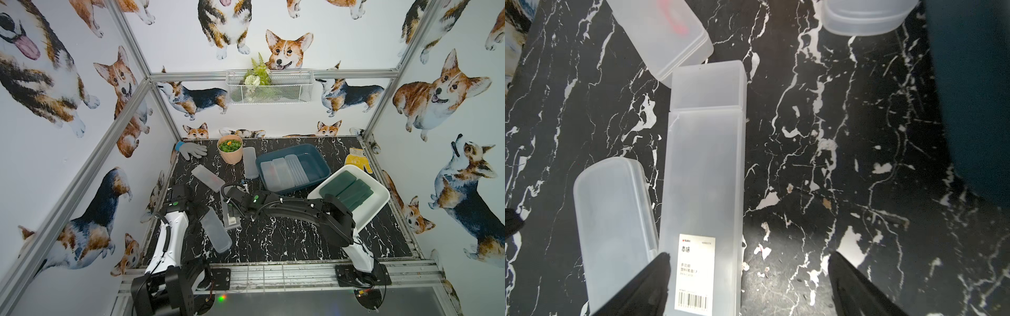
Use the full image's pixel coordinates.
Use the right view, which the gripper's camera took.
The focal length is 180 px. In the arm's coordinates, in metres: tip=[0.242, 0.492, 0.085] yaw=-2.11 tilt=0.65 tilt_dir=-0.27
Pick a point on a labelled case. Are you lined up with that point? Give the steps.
Labelled case: at (704, 177)
Spot straight below the gripper: (765, 233)
Error right in the picture ≈ -0.048 m
Error up in the picture ≈ 0.045 m
Picture right, in the arm's axes = (cos(yaw), sin(yaw)) = (cos(-2.11), sin(-2.11)) = (-0.513, -0.858)
Picture up, in the arm's axes = (-sin(yaw), cos(yaw)) = (0.858, -0.513)
Move = error right * picture right + error up * picture up = -0.048 * (-0.513, -0.858) + 0.045 * (0.858, -0.513) = (0.063, 0.018) m
New position = tip + move = (0.242, 0.492) + (0.063, 0.018) = (0.305, 0.510) m
Distance to move = sqrt(0.063^2 + 0.018^2) = 0.066 m
Lined up (within 0.02 m)? 0.066 >= 0.02, so no
